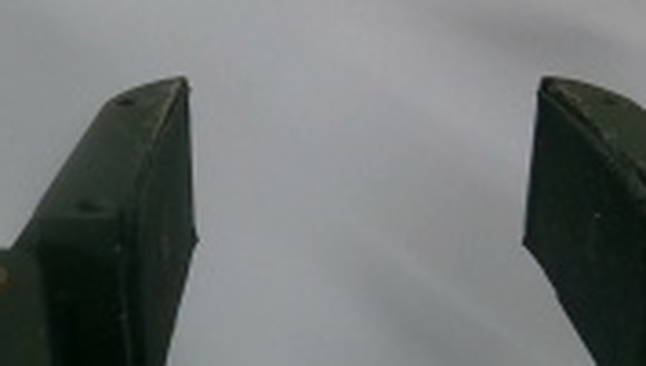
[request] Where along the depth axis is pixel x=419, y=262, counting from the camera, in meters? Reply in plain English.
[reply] The z-distance from the camera to pixel x=419, y=262 is 0.162 meters.
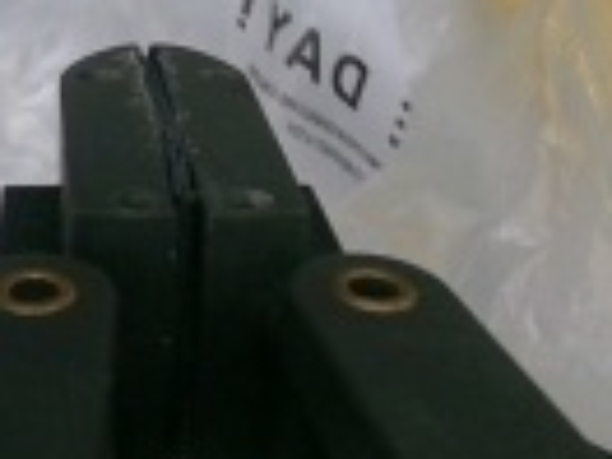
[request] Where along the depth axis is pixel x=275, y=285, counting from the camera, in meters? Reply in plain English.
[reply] The z-distance from the camera to pixel x=275, y=285 is 0.082 meters.
